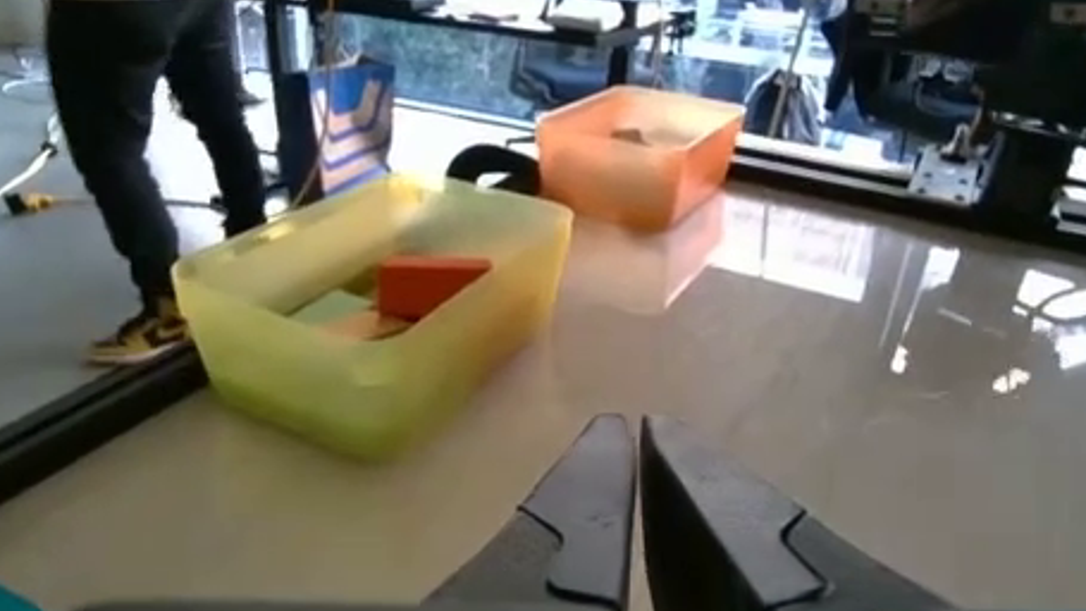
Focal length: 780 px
the way the yellow bin @ (356, 395) has to move sideways to be horizontally centred in the shot: right.
Sliding the yellow bin @ (356, 395) over to the cube @ (421, 280) would move it in the image in this vertical direction: up.
